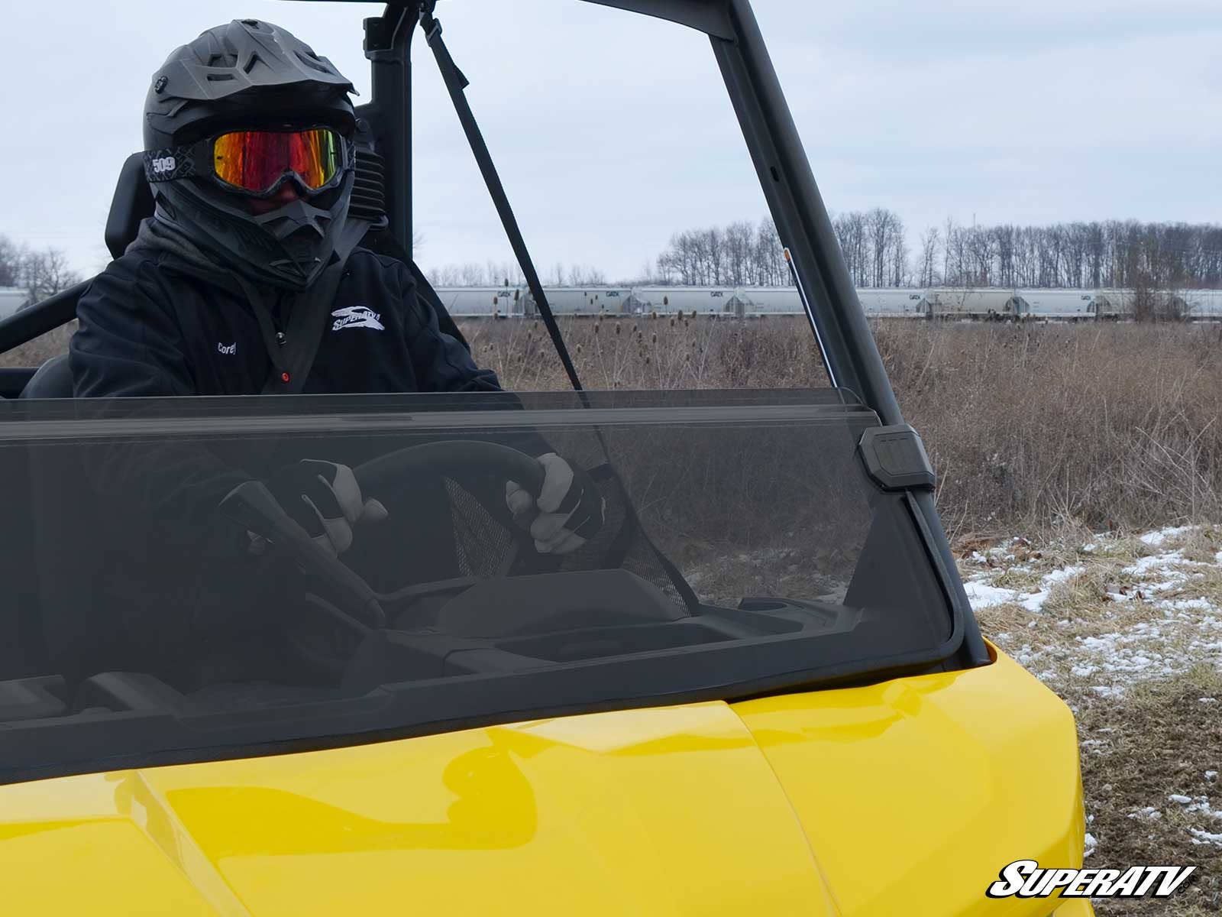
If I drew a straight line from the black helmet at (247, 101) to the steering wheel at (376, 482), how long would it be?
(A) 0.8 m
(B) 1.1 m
(A)
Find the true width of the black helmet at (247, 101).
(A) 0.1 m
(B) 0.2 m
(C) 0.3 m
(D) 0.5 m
(C)
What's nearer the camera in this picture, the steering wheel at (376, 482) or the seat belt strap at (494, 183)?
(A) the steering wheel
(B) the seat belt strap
(A)
